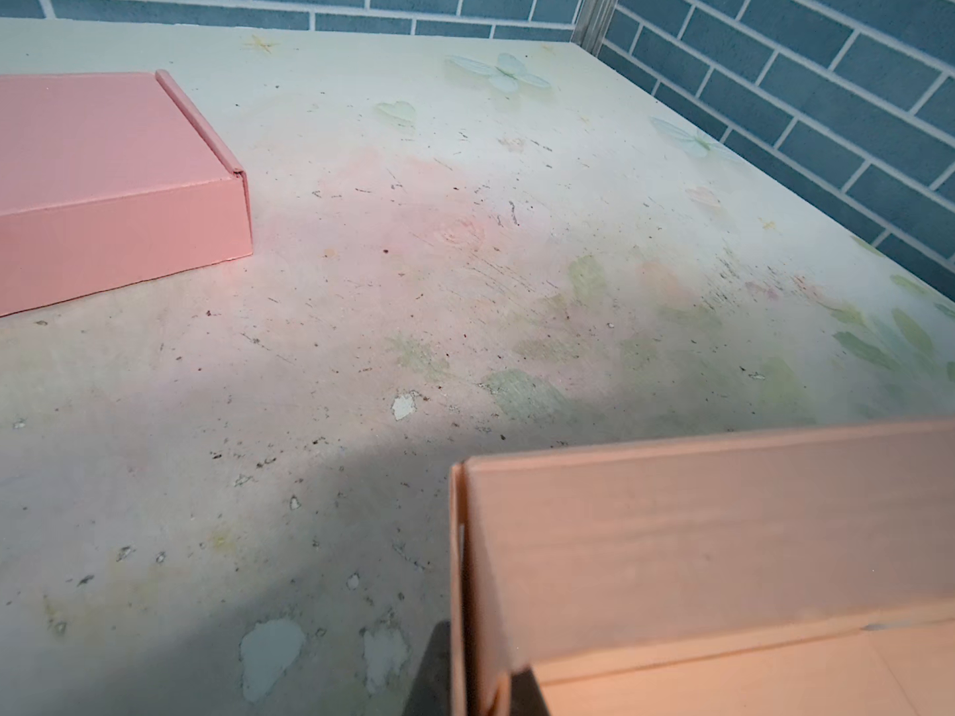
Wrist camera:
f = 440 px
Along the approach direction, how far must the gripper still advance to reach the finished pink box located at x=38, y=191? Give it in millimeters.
around 128 millimeters

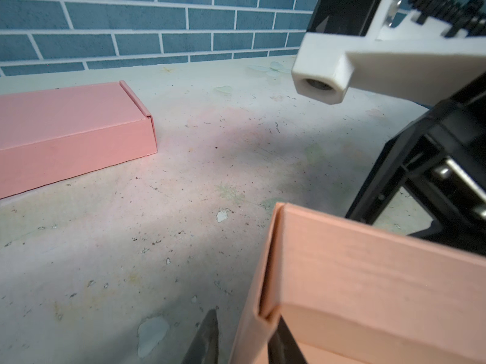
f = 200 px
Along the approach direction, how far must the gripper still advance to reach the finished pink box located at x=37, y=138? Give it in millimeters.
around 122 millimeters

